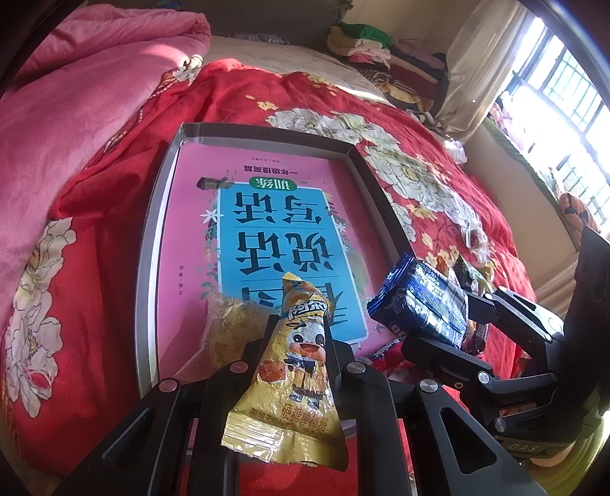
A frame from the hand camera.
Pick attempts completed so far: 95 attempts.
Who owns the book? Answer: Can't tell from the photo.
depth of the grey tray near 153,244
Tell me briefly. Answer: Maybe 14.9 cm.
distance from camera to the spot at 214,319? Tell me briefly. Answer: Close to 12.8 cm.
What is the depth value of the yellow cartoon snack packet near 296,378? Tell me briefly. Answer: About 6.9 cm from the camera.
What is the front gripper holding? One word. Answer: Packet
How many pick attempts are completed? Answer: 95 attempts have been completed.
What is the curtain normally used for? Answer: It is used to cover a window and block light.
